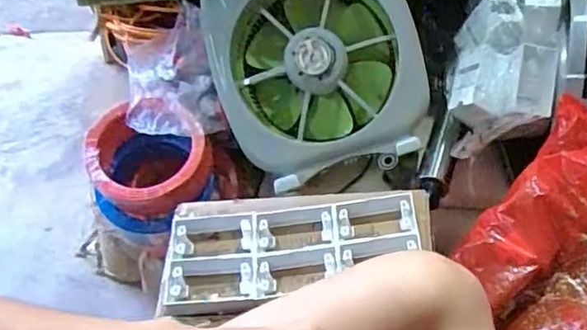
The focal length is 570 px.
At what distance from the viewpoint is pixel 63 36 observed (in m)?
1.977

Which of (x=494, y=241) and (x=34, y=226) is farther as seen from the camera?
(x=34, y=226)

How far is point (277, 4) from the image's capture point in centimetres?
110.7

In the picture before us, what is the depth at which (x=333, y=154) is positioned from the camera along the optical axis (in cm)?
102.8

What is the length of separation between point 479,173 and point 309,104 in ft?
1.136

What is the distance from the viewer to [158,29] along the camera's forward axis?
1.367 metres

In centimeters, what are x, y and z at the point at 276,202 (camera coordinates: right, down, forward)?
(-2.2, 6.1, 92.1)

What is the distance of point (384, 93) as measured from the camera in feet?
3.481

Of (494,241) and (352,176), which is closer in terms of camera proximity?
(494,241)

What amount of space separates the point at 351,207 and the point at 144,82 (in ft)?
1.522

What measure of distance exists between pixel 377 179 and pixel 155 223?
0.410m

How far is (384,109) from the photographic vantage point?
1.010 metres

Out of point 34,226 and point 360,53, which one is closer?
point 360,53

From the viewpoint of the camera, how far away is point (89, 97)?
1.712 meters

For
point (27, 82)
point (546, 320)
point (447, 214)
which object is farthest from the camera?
point (27, 82)

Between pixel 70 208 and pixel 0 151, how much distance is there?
309 mm

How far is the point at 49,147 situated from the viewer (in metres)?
1.599

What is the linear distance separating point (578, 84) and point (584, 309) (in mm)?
371

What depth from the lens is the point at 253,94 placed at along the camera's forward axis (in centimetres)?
111.7

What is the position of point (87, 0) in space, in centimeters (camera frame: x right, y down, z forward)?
(-37.4, -30.3, 121.6)

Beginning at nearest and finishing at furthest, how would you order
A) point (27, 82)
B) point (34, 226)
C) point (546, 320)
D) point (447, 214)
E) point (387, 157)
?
point (546, 320) < point (387, 157) < point (447, 214) < point (34, 226) < point (27, 82)

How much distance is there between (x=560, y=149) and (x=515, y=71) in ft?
0.505

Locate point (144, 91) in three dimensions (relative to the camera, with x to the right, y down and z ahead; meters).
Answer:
(-0.255, -0.126, 1.110)
